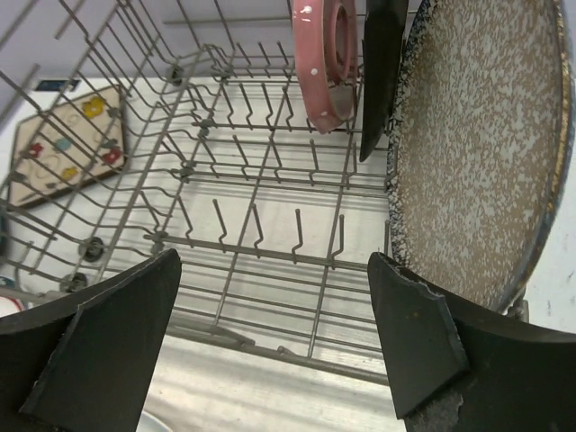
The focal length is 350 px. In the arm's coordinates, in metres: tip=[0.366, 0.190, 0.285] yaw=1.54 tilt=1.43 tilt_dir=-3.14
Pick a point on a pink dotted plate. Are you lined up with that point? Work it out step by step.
Pink dotted plate: pixel (322, 22)
Where the gripper would land if lowered straight down: (337, 362)
Error right in the image ≈ 0.024 m (measured parallel to the ground, though from here the point appears left of the landing spot)
Error up in the image ≈ 0.259 m
Image right, in the arm's axes = (cos(yaw), sin(yaw)) = (cos(1.54), sin(1.54)) = (0.031, 1.000)
Image up, in the arm's axes = (-sin(yaw), cos(yaw)) = (-1.000, 0.031)
Move = error right × image right + error up × image up = 0.024 × (0.031, 1.000) + 0.259 × (-1.000, 0.031) = (-0.258, 0.032) m
Target = tip + move = (0.366, 0.190) + (-0.258, 0.032) = (0.108, 0.222) m
Distance to move = √((-0.258)² + 0.032²) = 0.260 m
Lined up (within 0.02 m)? 0.260 ≥ 0.02, so no
